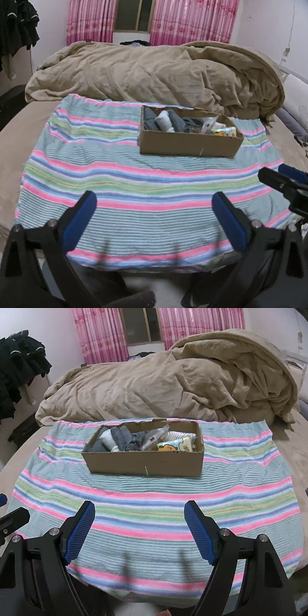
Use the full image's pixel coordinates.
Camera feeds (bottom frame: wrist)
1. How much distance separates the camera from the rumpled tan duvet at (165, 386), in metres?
0.417 m
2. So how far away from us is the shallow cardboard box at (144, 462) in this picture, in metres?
0.280 m
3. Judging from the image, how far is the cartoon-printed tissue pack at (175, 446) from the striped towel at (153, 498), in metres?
0.104 m
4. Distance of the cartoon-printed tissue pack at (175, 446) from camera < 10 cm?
no
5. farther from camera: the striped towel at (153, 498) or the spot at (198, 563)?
the striped towel at (153, 498)
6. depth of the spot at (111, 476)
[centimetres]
31.5 cm
